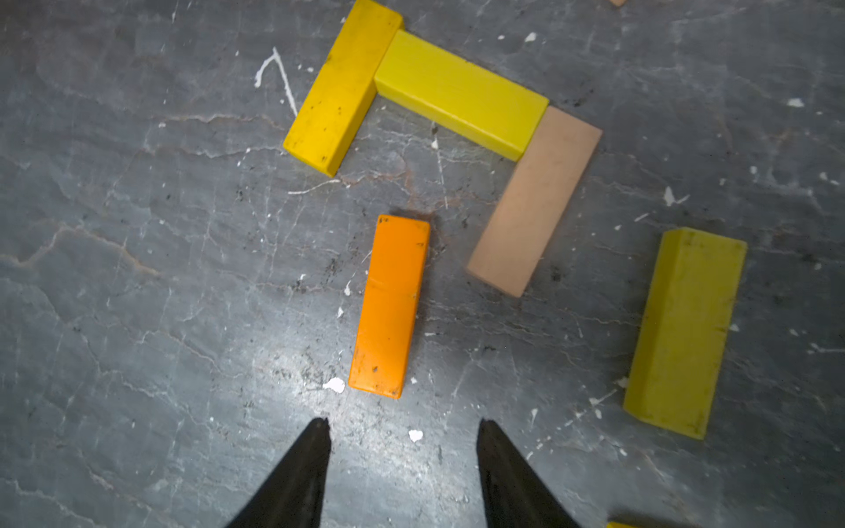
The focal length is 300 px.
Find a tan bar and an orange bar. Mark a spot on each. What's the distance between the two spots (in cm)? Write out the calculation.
Tan bar: pixel (533, 201), depth: about 14.9 cm
Orange bar: pixel (387, 306), depth: about 15.4 cm
Gap in the image plane: about 8.9 cm
Depth gap = 15.4 - 14.9 = 0.5 cm
Straight-line distance = sqrt(gap in the image plane^2 + depth gap^2) = sqrt(8.9^2 + 0.5^2) = 8.9 cm
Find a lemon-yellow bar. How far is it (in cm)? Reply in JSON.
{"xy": [462, 94], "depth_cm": 15.5}
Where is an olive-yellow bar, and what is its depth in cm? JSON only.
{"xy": [683, 330], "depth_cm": 14.0}
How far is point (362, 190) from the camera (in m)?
0.17
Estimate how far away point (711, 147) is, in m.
0.15
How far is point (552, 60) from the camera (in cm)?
16.6
